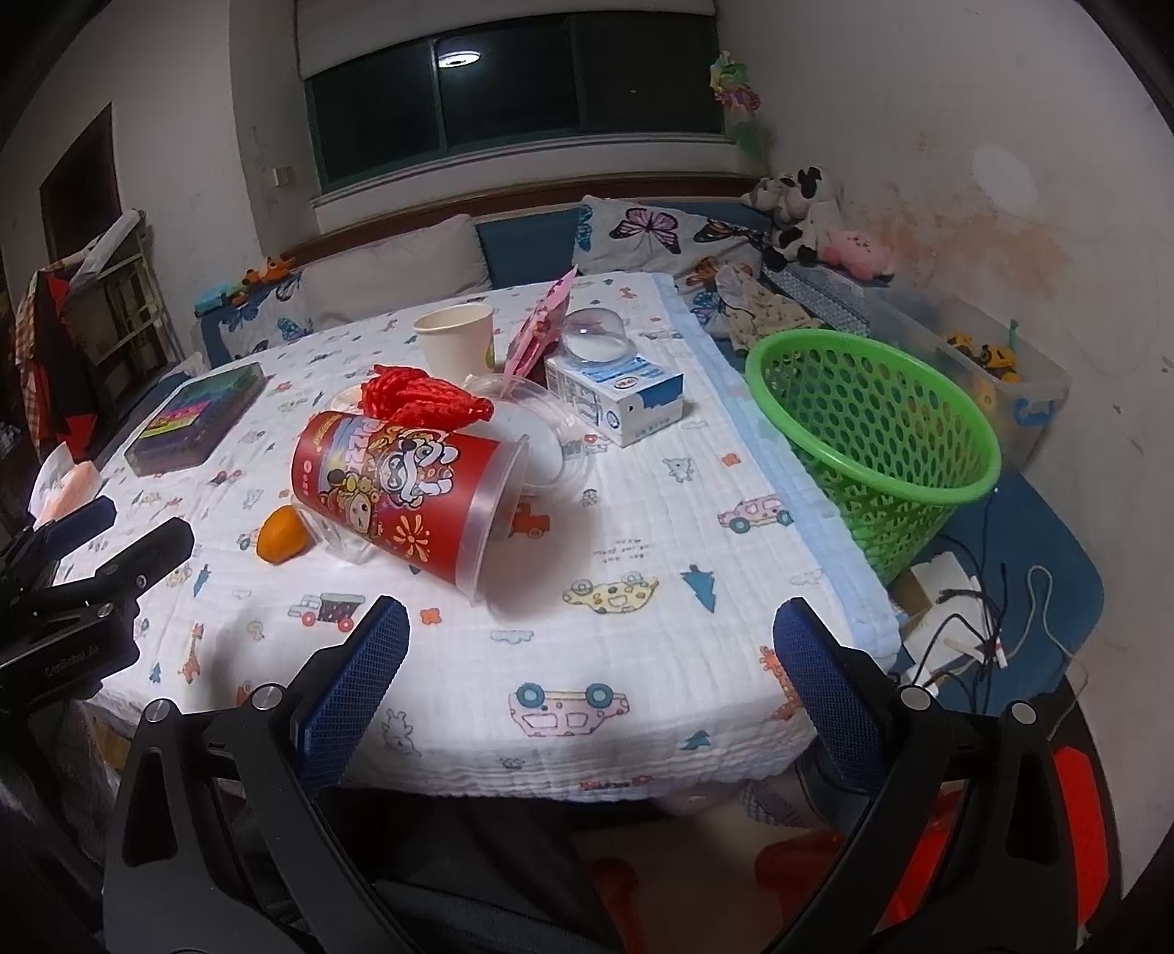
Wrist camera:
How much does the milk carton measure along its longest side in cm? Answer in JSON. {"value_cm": 10.3}
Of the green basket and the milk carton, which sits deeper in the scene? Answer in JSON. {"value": "green basket"}
